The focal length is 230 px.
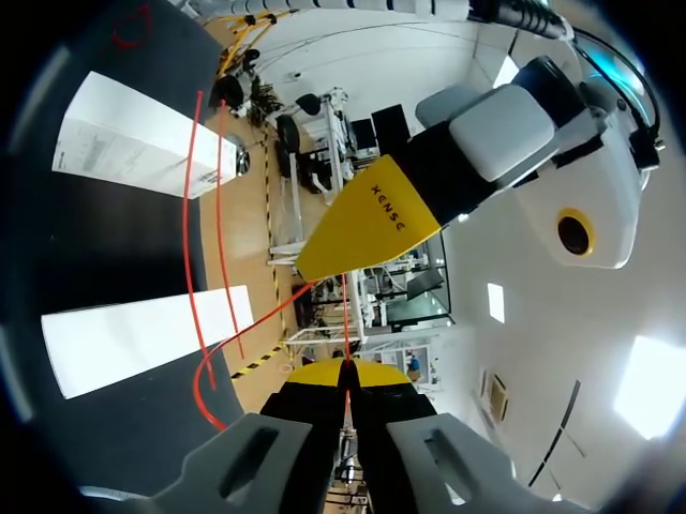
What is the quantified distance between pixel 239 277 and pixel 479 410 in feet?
15.51

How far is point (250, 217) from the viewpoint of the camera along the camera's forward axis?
171.8cm

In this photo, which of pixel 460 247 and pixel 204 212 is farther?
pixel 460 247

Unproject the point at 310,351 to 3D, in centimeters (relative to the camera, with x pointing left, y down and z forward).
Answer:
(43.4, 101.4, 239.4)

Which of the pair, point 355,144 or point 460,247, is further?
point 460,247

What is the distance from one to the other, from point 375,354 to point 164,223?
4.35 m

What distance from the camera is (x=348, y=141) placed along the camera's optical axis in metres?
2.09

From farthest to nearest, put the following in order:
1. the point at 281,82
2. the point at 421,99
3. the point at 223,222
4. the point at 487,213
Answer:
the point at 487,213 → the point at 421,99 → the point at 281,82 → the point at 223,222

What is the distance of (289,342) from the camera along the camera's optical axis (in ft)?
5.88

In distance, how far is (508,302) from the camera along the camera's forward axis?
2.63 metres

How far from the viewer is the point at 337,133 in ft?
6.06

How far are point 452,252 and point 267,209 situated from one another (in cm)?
462.8

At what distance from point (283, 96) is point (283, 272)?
2259mm

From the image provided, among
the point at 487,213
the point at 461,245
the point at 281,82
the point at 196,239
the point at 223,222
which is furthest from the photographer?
the point at 461,245

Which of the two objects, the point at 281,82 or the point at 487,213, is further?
the point at 487,213

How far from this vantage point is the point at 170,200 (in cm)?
27.0

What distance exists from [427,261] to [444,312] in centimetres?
323.9

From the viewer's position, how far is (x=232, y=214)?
1.49 metres

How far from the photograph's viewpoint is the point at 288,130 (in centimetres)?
137.5

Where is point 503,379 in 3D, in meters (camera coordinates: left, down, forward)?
(-2.418, 1.840, 2.569)

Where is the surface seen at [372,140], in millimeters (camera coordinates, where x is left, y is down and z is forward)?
(-252, -1286, 2147)

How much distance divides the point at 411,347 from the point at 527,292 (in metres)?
2.46

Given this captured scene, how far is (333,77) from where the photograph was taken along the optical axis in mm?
2090
